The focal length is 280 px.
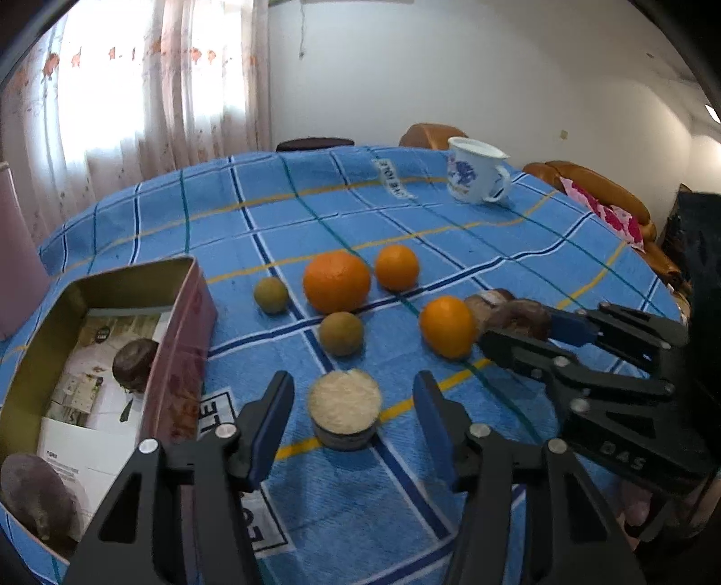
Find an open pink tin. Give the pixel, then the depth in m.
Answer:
(180, 342), 0.125 m

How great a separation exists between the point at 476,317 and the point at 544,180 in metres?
2.55

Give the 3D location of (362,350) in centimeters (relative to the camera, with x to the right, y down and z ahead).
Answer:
(0.6, 2.7, 17.1)

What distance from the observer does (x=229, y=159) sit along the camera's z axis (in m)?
0.34

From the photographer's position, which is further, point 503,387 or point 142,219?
point 142,219

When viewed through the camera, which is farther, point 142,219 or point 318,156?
point 318,156

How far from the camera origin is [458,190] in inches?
15.67

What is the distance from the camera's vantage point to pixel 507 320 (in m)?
0.13

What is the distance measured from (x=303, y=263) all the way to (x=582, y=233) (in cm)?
39.8

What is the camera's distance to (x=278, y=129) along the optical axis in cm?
206.0

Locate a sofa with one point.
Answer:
(600,194)

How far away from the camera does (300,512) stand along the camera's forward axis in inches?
3.77

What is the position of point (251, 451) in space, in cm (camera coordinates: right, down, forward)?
(-3.0, 4.3, 7.0)

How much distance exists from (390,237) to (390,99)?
7.682ft

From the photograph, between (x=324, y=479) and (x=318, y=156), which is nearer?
(x=324, y=479)

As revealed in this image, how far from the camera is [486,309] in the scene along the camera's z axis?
16.0cm

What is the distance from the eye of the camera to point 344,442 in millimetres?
111

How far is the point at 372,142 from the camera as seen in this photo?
213.0cm

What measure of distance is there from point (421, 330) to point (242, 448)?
130 millimetres
